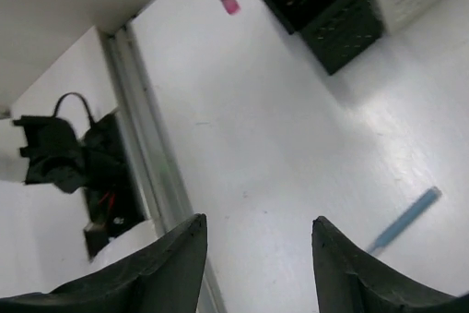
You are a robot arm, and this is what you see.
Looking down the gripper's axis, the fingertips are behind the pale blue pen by 140 millimetres.
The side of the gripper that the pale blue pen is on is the right.
